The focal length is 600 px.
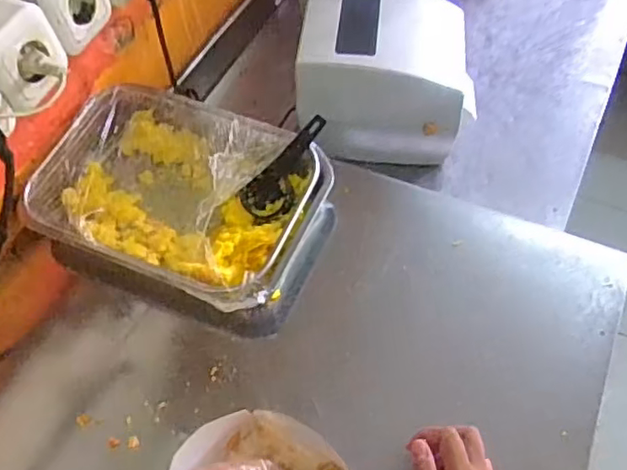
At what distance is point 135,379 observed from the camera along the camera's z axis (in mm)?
952

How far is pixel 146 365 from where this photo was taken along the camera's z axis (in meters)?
0.964

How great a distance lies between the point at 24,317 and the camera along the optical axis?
2.445 feet

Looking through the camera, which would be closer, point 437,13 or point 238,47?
point 437,13

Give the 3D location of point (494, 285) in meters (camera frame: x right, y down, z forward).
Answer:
(0.198, 0.056, 0.641)

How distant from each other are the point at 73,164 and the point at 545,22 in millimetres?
827

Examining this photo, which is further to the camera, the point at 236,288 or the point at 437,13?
the point at 437,13

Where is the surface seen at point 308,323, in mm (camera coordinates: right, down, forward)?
(-5, 103, 691)

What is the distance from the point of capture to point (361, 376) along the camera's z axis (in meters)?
0.653

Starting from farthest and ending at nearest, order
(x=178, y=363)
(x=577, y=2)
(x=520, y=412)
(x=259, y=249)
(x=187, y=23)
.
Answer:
(x=577, y=2) → (x=178, y=363) → (x=187, y=23) → (x=259, y=249) → (x=520, y=412)

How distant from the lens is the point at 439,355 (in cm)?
63.5

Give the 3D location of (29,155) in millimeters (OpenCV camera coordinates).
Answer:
(-309, -85, 703)

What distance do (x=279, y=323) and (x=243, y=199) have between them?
15.1cm

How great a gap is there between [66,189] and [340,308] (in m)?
0.334

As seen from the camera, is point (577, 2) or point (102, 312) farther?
point (577, 2)

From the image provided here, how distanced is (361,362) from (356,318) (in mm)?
49

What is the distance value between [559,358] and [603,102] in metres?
0.517

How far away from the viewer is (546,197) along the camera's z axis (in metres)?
0.828

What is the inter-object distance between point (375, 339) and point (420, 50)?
40.9cm

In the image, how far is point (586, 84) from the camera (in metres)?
0.963

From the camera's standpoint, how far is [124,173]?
0.760 meters

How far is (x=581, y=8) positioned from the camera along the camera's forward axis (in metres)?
1.099

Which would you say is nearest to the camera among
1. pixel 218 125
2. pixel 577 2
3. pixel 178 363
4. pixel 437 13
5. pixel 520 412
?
pixel 520 412
